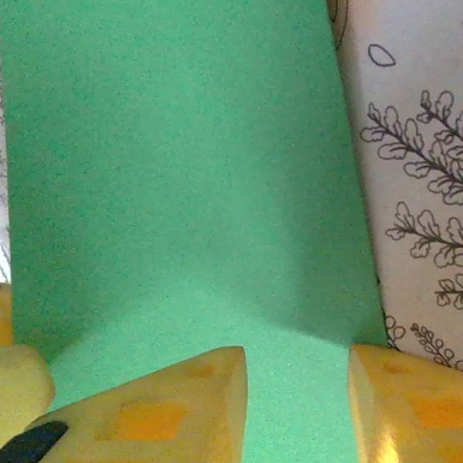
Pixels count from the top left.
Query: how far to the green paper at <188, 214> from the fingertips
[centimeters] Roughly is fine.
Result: Approx. 4 cm.
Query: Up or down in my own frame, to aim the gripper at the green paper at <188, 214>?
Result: Up.
